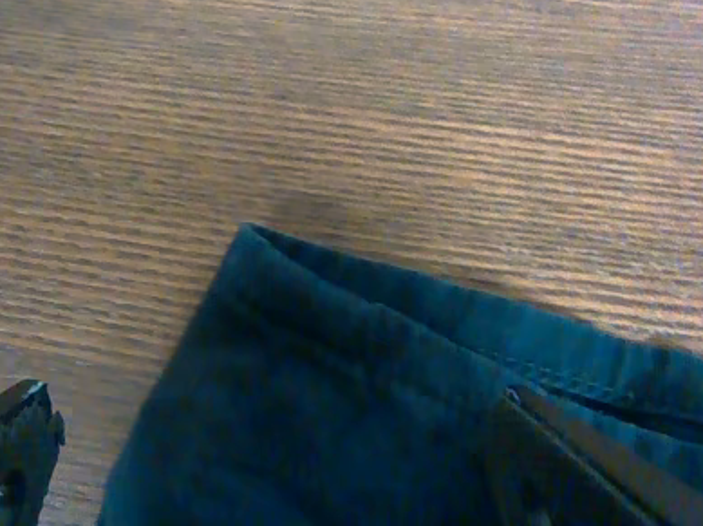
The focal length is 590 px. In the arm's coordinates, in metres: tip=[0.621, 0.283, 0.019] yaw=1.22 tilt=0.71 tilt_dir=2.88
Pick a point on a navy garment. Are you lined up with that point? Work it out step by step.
Navy garment: at (344, 366)
Going straight down, the gripper lands at: (276, 406)
Error right in the picture ≈ 0.013 m
Error up in the picture ≈ 0.008 m
Picture right, in the arm's axes = (cos(yaw), sin(yaw)) = (cos(1.22), sin(1.22)) = (0.344, 0.939)
Picture up, in the arm's axes = (-sin(yaw), cos(yaw)) = (-0.939, 0.344)
Move = error right * picture right + error up * picture up = 0.013 * (0.344, 0.939) + 0.008 * (-0.939, 0.344) = (-0.003, 0.015) m
Target = tip + move = (0.621, 0.283) + (-0.003, 0.015) = (0.618, 0.298) m
Length of the move = sqrt((-0.003)^2 + 0.015^2) = 0.015 m
Lined up (within 0.02 m)? 0.015 < 0.02, so yes
